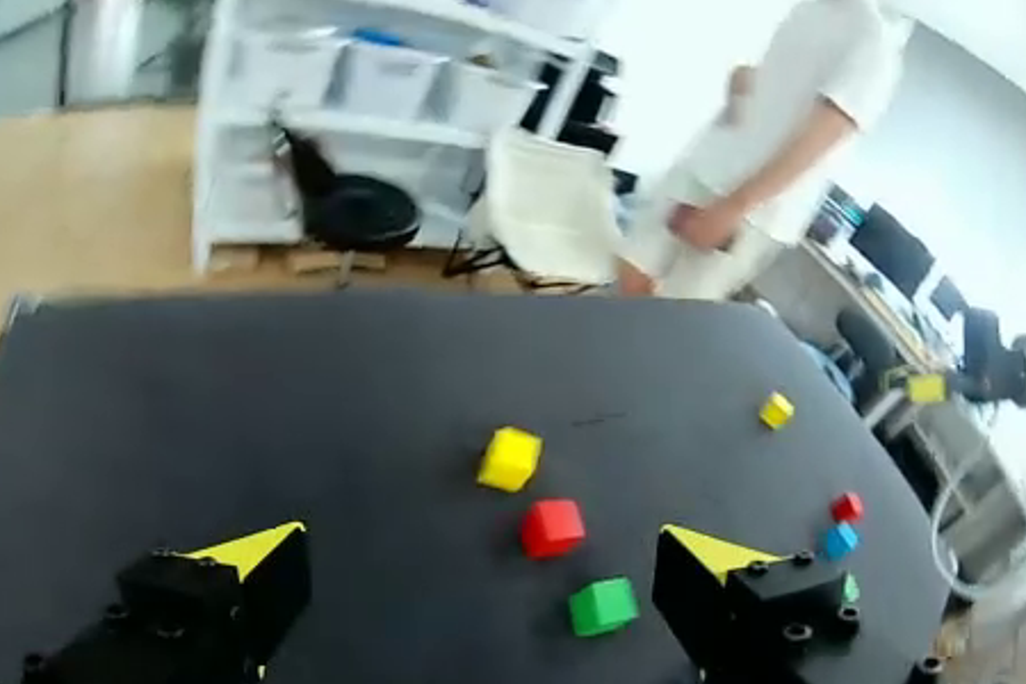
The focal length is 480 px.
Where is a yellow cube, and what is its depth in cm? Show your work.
Pixel: (511, 459)
Opposite edges: (500, 488), (521, 432)
Apparent span = √((521 - 500)² + (488 - 432)²) = 60 px
True span ≈ 4.4 cm
Distance = focal length · true span / apparent span = 480 · 4.4 / 60 = 35.2 cm
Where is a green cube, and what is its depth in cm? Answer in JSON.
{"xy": [603, 607], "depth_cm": 27.2}
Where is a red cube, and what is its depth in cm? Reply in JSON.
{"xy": [552, 530], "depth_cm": 30.5}
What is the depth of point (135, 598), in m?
0.060
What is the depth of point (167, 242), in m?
1.452
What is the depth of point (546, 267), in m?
1.433
